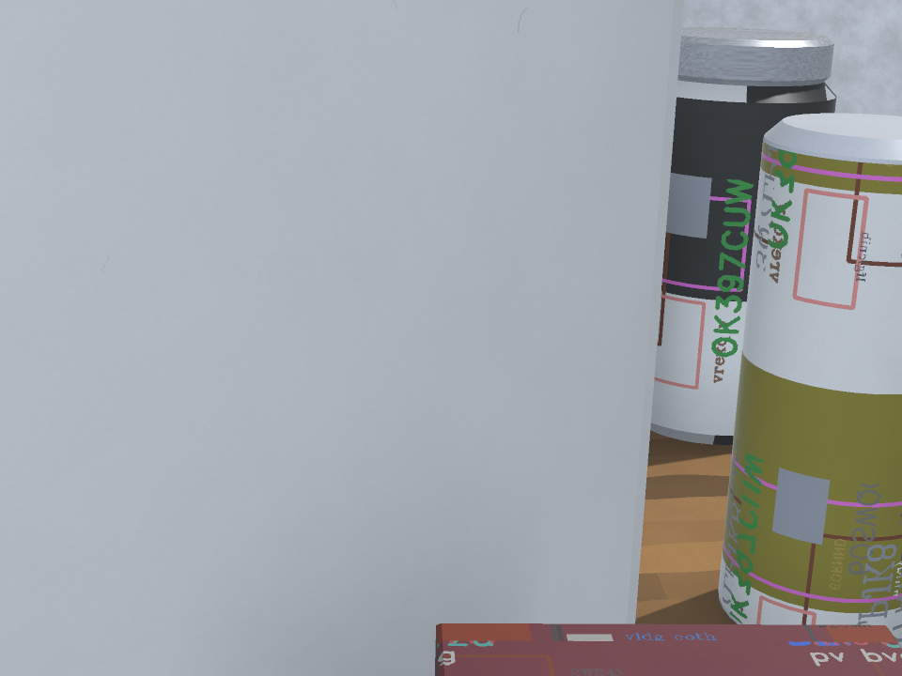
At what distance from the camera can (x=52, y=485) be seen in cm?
17.3

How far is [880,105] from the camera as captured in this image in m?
2.847

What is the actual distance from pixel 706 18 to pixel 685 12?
5.1 cm

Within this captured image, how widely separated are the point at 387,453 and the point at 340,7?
0.235 ft

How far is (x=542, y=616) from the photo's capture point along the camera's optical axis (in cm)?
24.7

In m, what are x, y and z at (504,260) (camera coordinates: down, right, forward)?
(-0.013, 0.009, 0.217)

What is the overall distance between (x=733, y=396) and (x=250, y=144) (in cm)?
31.1

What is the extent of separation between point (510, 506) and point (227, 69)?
0.098 metres

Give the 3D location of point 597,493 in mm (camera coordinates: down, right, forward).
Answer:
(30, 28, 249)

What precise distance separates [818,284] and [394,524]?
135 millimetres

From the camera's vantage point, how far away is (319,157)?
188 millimetres

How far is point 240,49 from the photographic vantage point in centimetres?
17.5

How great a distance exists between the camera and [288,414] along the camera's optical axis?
19.6 cm

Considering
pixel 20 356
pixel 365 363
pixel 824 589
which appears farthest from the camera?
pixel 824 589

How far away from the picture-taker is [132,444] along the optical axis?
0.179 metres

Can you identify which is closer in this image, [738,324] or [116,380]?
[116,380]

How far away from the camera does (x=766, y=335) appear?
1.038 feet

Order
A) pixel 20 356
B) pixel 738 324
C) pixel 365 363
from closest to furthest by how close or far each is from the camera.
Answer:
pixel 20 356
pixel 365 363
pixel 738 324

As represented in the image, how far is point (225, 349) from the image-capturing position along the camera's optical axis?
0.609 feet

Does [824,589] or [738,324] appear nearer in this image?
[824,589]

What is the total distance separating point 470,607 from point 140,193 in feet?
0.337

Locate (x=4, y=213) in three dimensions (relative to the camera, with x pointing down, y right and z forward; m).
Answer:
(-0.015, -0.055, 0.159)
